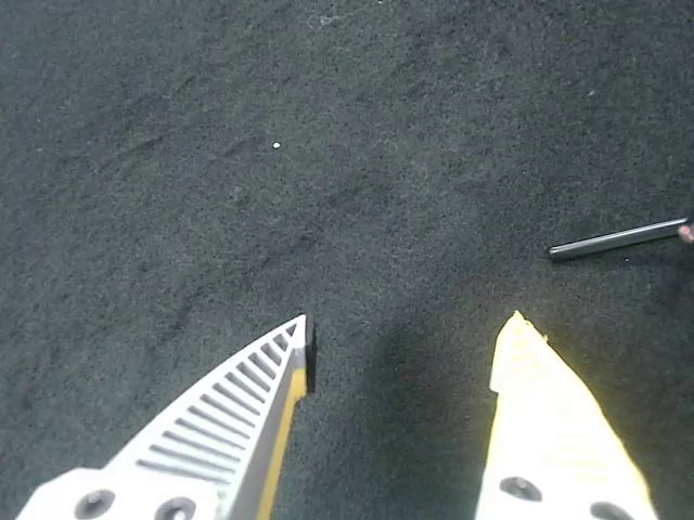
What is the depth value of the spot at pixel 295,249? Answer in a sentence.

The distance from the camera to the spot at pixel 295,249 is 0.162m.

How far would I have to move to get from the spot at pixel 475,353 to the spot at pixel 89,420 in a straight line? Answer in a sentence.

Measured point to point, the spot at pixel 475,353 and the spot at pixel 89,420 are 0.123m apart.

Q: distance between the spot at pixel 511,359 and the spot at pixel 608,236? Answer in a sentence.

In the real scene, the spot at pixel 511,359 and the spot at pixel 608,236 are separated by 0.067m, point to point.

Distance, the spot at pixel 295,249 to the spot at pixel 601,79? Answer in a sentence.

The Euclidean distance from the spot at pixel 295,249 to the spot at pixel 601,79 measures 0.114m.

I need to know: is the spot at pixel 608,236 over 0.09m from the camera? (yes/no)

yes

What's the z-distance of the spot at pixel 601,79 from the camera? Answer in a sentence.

The spot at pixel 601,79 is at a depth of 0.161m.

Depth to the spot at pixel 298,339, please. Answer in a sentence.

The estimated depth of the spot at pixel 298,339 from the camera is 0.117m.

